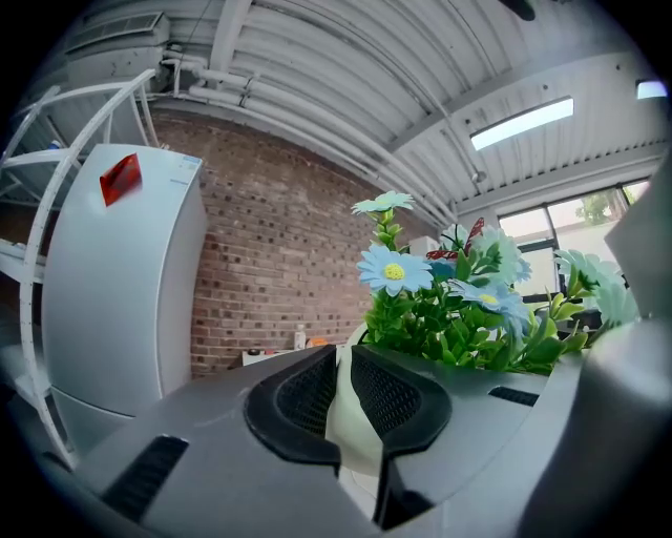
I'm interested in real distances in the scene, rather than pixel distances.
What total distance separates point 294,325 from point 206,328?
1.907 ft

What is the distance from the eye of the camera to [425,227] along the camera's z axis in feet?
8.238

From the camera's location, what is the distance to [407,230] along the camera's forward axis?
6.988 ft

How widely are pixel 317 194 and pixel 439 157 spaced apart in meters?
1.697

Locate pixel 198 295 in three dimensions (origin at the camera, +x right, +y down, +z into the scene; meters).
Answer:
(-0.841, 0.162, 0.768)

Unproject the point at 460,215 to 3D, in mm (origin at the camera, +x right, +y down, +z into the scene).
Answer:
(2211, -966, 2411)

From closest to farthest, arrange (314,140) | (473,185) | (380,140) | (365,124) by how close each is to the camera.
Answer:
(314,140) < (365,124) < (380,140) < (473,185)

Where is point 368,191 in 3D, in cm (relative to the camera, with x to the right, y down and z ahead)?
(34.1, -90.9, 175.0)

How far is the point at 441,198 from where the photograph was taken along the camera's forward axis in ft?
7.673

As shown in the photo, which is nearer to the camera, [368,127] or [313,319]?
[313,319]

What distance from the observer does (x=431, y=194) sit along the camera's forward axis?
1.829m

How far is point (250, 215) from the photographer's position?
1005 millimetres

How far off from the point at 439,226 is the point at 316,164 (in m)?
2.477

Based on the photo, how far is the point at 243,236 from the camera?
966mm

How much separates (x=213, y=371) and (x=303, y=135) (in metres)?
1.905

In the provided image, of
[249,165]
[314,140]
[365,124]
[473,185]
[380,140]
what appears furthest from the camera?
[473,185]

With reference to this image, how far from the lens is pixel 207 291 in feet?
2.628

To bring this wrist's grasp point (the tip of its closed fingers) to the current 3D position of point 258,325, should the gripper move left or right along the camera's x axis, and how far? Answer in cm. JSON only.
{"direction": "left", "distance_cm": 53.6}

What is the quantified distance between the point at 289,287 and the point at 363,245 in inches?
33.75

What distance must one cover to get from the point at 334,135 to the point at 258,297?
1492 millimetres

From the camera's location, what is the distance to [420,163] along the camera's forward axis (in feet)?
5.731

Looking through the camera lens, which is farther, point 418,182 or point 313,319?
point 418,182

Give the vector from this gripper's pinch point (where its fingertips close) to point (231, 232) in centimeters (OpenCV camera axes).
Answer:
(-72.0, -29.3, 81.4)

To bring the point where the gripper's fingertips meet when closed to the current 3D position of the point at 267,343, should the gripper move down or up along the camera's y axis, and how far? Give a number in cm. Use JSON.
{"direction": "down", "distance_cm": 44.6}

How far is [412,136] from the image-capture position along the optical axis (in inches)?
50.31

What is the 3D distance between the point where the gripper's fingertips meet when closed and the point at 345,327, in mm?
1305

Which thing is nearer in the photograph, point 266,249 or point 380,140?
point 266,249
